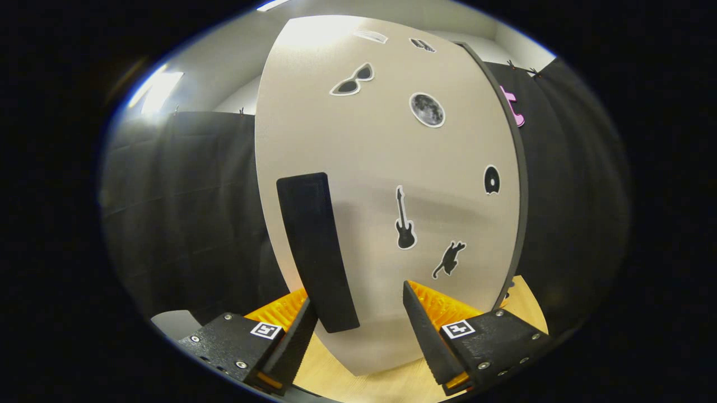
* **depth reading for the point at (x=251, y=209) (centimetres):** 81.4
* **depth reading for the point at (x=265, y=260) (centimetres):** 83.8
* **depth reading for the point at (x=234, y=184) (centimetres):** 77.7
